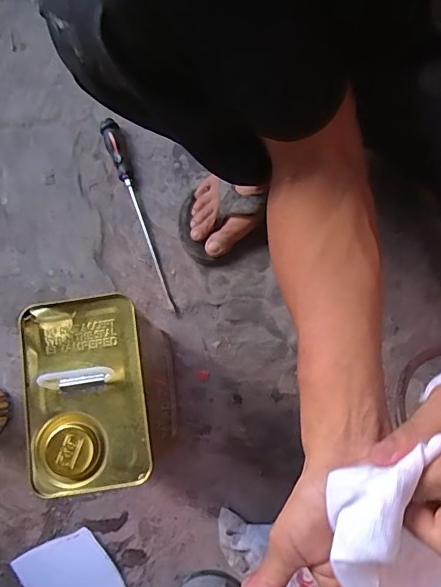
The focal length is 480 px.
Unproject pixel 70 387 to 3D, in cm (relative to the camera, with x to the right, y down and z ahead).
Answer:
(-13.3, 8.3, 42.2)

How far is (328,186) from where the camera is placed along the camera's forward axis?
14.37 inches

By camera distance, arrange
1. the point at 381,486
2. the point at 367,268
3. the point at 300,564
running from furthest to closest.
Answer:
1. the point at 367,268
2. the point at 300,564
3. the point at 381,486

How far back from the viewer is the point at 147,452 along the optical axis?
40.6 cm

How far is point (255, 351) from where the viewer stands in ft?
2.170

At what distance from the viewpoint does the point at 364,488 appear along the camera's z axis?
27.6 cm

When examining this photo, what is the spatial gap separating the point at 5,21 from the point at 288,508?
0.867m

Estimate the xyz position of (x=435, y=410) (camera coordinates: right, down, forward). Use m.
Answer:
(0.133, 0.072, 0.294)

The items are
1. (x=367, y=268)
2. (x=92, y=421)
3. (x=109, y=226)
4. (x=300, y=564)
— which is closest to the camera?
(x=300, y=564)

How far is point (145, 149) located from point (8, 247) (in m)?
0.254

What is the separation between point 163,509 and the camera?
2.058 ft

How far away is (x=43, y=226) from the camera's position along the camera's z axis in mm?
715

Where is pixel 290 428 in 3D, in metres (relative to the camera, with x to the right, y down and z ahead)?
(0.098, 0.188, 0.665)

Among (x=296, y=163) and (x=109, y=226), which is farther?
(x=109, y=226)

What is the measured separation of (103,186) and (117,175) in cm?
2.7

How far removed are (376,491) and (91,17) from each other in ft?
1.059

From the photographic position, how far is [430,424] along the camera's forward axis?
291 millimetres

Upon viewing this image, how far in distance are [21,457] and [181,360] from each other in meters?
0.248

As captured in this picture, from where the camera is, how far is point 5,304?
0.698 m

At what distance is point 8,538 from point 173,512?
216 millimetres

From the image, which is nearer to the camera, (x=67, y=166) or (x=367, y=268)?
(x=367, y=268)

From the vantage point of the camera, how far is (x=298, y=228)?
365 mm

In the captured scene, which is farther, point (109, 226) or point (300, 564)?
point (109, 226)
